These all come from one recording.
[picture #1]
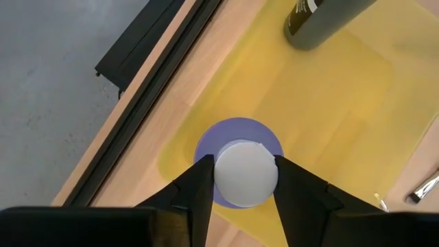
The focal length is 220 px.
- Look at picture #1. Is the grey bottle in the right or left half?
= right
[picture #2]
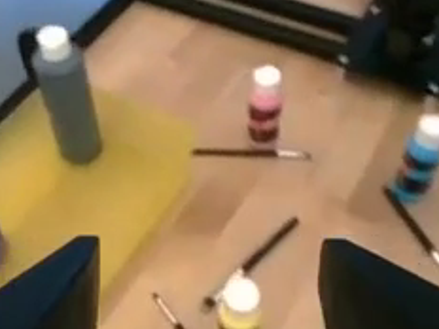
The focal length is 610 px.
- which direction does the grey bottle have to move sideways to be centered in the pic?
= right
